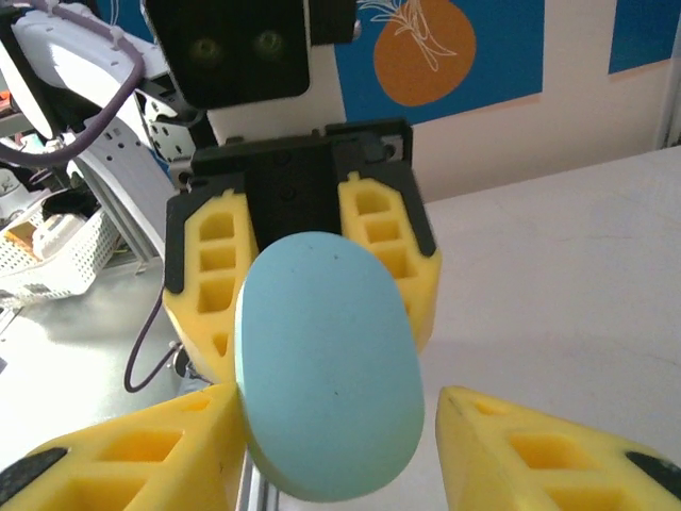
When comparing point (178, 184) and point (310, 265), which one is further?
point (178, 184)

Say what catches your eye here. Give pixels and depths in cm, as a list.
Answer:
- lid [331,362]: 7.8 cm

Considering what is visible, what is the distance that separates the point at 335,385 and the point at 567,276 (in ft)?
1.796

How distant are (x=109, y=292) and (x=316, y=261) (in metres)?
0.819

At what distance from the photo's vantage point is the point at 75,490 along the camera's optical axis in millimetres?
57

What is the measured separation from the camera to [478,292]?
55.4 cm

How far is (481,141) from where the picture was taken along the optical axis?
0.748 metres

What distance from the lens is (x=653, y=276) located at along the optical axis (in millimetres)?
501

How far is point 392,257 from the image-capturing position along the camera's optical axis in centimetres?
12.5

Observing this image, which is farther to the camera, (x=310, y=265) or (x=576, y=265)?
(x=576, y=265)

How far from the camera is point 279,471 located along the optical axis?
0.074m

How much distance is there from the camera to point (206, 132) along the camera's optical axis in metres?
0.225

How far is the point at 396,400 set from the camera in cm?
7.8

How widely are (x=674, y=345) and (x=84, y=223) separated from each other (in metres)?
0.961

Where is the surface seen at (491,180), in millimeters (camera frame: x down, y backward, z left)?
(-143, -794, -291)

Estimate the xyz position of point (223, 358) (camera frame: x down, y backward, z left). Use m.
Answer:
(0.027, -0.109, 0.030)

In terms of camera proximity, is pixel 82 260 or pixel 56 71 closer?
pixel 56 71

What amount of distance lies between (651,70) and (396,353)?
0.857m
